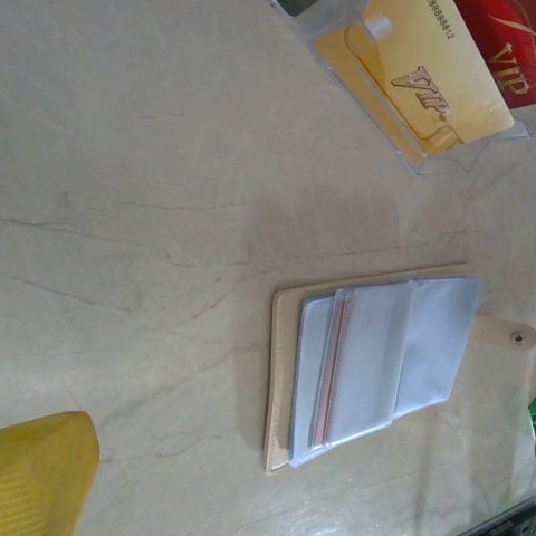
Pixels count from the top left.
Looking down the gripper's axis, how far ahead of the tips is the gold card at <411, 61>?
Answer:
13.3 centimeters.
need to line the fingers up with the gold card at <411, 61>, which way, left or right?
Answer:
Right.
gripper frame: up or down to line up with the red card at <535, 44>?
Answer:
Up.
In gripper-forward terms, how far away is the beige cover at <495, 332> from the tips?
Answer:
19.8 centimeters.
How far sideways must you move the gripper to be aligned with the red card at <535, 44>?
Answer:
9.3 centimeters to the right.
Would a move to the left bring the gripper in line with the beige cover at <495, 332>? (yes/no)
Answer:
No.
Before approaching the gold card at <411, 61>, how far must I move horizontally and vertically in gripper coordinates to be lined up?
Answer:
4.1 centimeters to the right, then 7.0 centimeters up.
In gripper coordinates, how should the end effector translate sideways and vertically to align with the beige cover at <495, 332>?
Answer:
13.3 centimeters to the right, then 10.8 centimeters down.
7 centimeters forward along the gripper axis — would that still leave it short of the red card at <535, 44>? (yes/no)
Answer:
Yes.
